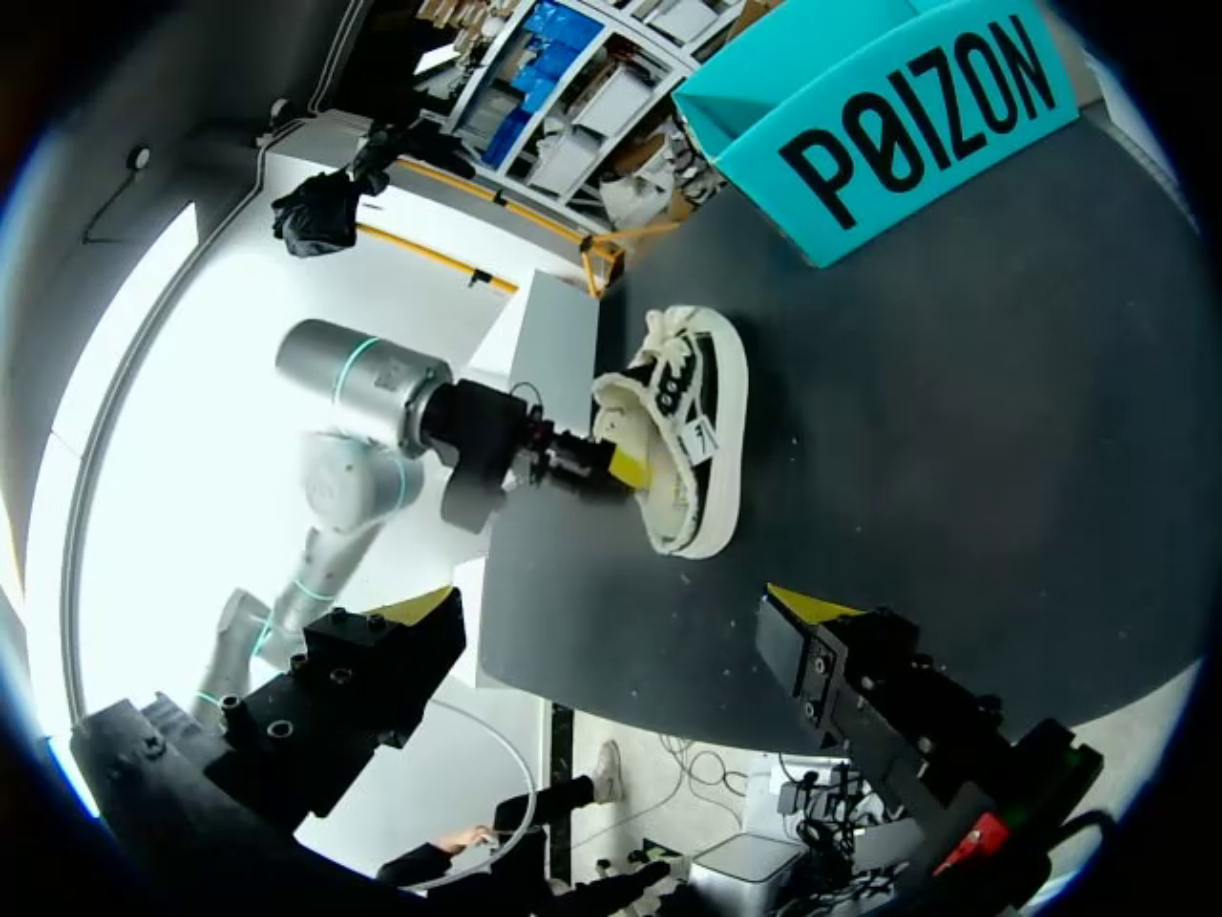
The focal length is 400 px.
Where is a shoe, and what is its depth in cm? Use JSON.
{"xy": [673, 411], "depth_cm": 33.4}
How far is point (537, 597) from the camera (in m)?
0.594
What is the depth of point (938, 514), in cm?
19.4
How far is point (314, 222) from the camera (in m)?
0.980
